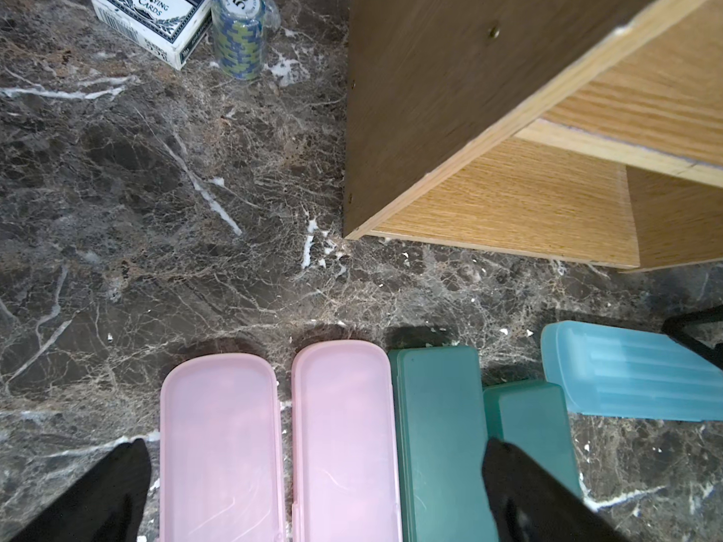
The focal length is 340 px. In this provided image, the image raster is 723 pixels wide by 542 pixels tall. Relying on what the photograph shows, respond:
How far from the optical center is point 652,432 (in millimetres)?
377

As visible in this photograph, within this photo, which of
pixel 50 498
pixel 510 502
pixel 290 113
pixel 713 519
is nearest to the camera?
pixel 510 502

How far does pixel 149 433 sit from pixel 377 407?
155mm

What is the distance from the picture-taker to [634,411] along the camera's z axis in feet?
1.110

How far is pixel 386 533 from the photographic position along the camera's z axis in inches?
9.27

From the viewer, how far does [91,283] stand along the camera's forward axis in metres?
0.205

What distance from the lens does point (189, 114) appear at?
0.814 feet

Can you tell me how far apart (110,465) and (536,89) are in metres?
0.154

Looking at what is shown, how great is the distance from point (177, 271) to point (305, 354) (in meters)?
0.107

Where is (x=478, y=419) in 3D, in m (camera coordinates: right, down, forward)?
(0.086, 0.105, 0.268)

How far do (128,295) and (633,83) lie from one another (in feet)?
0.951

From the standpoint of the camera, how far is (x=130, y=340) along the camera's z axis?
0.687ft

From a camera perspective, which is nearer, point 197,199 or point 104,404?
point 104,404

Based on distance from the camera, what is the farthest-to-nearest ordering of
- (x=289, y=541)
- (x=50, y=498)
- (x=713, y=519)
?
(x=713, y=519) > (x=289, y=541) > (x=50, y=498)

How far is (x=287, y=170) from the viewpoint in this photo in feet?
0.892

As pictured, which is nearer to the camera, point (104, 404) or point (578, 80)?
point (578, 80)

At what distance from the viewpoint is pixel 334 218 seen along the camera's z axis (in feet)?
0.923

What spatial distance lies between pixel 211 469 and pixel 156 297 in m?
0.113

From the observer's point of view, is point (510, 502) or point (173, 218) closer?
point (510, 502)

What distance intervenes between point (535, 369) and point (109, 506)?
0.344m

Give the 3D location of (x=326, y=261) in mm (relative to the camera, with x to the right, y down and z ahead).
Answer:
(-31, -8, 272)

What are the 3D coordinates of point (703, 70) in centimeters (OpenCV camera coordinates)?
(15.2, -8.5, 17.1)

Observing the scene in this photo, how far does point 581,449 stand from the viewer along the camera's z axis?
338 mm
